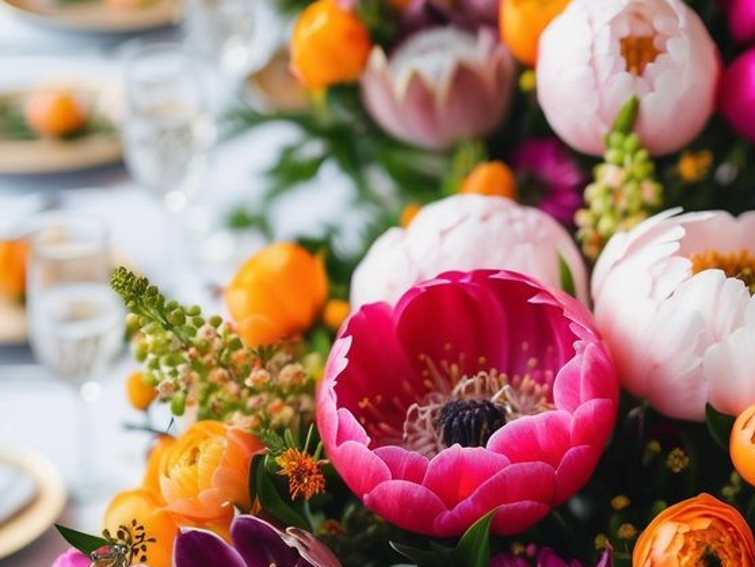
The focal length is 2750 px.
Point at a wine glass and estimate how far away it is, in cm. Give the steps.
Pixel: (75, 319)
Opposite edges: (65, 213), (91, 494)
Size in the image = √((91 − 65)² + (494 − 213)²) = 282 px
Actual size ≈ 17.2 cm
Distance from the camera = focal length × actual size / size in the image = 2750 × 17.2 / 282 = 167.7 cm
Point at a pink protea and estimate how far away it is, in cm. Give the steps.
Pixel: (468, 403)
Opposite edges: (320, 433), (613, 376)
Size in the image = √((613 − 320)² + (433 − 376)²) = 298 px
Actual size ≈ 13.9 cm
Distance from the camera = focal length × actual size / size in the image = 2750 × 13.9 / 298 = 128.3 cm
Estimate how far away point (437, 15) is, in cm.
182.1
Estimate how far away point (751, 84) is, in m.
1.590
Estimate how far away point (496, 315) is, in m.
1.310
